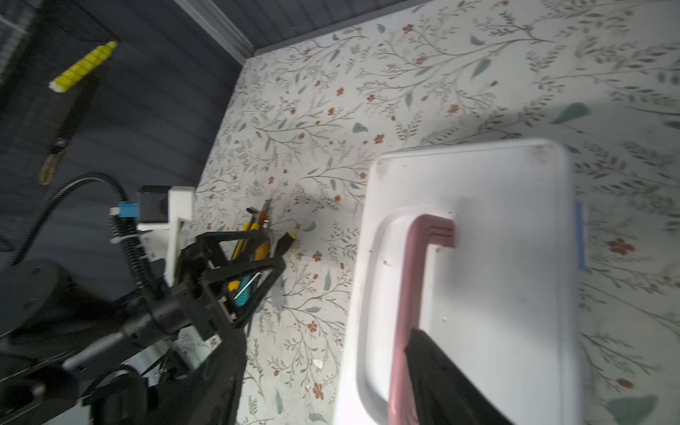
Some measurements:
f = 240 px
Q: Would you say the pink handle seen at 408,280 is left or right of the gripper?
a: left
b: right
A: b: right
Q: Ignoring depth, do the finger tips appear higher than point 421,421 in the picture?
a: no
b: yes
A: b: yes
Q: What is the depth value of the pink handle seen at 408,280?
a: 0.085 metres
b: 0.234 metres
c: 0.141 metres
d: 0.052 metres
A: c: 0.141 metres
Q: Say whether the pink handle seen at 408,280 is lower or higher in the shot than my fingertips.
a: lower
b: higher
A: b: higher
